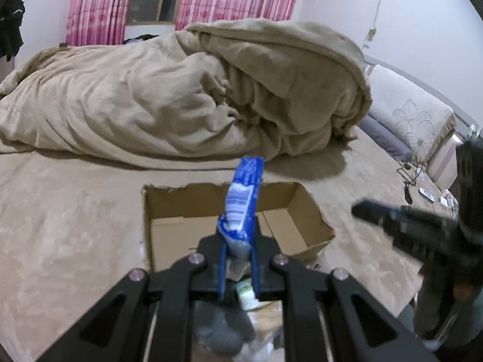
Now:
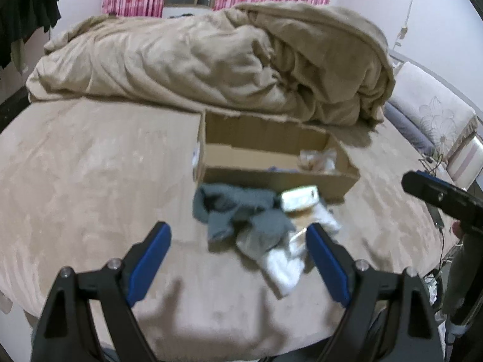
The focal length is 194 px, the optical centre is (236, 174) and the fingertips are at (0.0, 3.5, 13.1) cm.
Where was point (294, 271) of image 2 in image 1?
[261, 358]
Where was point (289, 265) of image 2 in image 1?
[255, 356]
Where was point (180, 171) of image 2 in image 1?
[131, 257]
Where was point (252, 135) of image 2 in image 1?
[205, 203]
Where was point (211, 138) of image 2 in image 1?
[158, 213]
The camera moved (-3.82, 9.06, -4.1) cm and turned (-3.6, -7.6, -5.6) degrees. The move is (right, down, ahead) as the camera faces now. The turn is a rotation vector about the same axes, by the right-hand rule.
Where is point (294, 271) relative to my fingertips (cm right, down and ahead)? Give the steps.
Same point in image 1: (261, 358)
Lens distortion: too large to triangulate
Depth: about 18.5 cm
Right of the camera: about 6.3 cm
Down from the camera: about 10.5 cm
Offset = (right, down, depth) - fingertips = (6.3, 10.5, 18.5) - (0.0, 3.5, 13.1) = (6.3, 7.0, 5.4) cm
Between the fingers? no
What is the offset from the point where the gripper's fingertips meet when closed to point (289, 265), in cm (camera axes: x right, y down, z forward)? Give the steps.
Same point in image 1: (255, 356)
Lens distortion: too large to triangulate
Depth: about 18.7 cm
Right of the camera: about 5.7 cm
Down from the camera: about 9.8 cm
Offset = (right, down, depth) - fingertips = (5.7, 9.8, 18.7) - (0.0, 3.5, 13.1) = (5.7, 6.3, 5.6) cm
Between the fingers? no
